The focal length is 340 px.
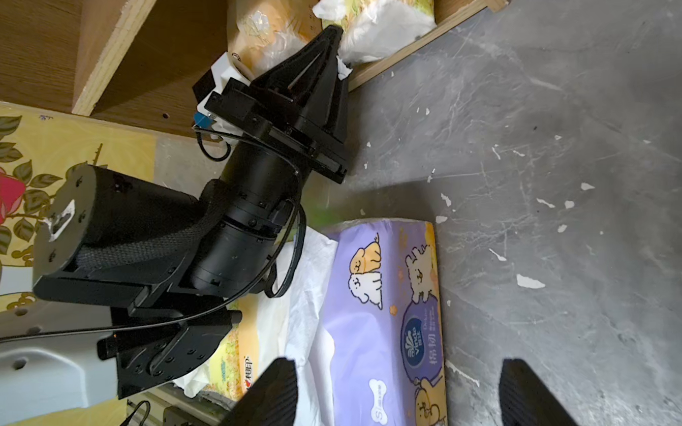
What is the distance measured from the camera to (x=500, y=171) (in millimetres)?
207

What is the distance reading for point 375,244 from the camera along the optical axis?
205 mm

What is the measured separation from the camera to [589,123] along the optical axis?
0.170 meters

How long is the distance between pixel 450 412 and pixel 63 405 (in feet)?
0.800

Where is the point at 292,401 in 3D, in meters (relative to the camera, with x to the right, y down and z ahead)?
(-0.012, 0.048, 0.102)

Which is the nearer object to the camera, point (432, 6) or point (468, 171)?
point (432, 6)

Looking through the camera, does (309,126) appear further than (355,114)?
No

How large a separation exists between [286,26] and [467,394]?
28.9cm

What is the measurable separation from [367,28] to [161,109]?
0.788 ft

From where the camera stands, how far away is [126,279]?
223 millimetres

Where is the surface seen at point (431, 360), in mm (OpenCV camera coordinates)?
(59, 86, 219)

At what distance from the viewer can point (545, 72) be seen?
0.187 metres

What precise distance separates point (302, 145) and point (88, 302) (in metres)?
0.152

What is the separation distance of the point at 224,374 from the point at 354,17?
0.296m

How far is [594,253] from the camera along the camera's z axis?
169mm

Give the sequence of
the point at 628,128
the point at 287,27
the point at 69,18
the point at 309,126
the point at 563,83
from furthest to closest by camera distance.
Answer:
the point at 69,18, the point at 287,27, the point at 309,126, the point at 563,83, the point at 628,128

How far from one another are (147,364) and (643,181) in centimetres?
32.5

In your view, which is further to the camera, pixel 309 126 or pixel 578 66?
pixel 309 126

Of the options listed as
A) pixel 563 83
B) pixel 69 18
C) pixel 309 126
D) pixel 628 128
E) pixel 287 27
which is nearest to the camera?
pixel 628 128

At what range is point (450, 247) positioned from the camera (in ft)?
0.766

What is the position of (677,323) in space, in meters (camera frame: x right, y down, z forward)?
(0.158, 0.049, 0.144)

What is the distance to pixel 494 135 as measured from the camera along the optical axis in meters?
0.210

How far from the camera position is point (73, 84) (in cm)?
31.1
